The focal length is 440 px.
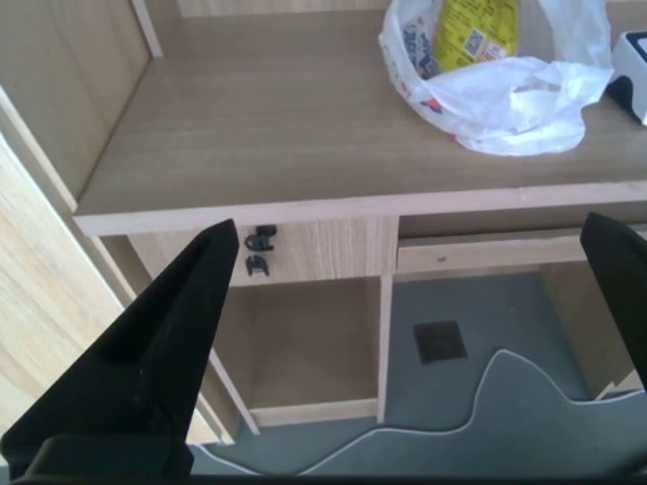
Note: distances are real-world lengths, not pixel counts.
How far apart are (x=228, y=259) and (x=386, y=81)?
48.6 cm

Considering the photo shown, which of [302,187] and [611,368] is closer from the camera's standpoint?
[302,187]

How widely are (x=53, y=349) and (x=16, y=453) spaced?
0.602 meters

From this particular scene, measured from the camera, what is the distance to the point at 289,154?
1.537 feet

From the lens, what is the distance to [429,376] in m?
0.987

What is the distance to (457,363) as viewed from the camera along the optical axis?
3.277ft

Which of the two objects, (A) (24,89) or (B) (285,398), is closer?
(A) (24,89)

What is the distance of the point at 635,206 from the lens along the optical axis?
0.492m

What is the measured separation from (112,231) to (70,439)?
402 mm

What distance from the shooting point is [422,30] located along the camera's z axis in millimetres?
465

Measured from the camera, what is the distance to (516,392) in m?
0.945

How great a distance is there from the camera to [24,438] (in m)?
0.072

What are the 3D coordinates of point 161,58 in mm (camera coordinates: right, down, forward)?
(-217, -248, 614)

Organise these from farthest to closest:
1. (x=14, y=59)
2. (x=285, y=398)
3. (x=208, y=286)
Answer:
(x=285, y=398) → (x=14, y=59) → (x=208, y=286)

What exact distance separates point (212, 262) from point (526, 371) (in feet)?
3.402

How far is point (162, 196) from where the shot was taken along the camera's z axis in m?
0.437

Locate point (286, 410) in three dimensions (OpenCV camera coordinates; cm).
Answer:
(-7.0, 32.8, 85.5)
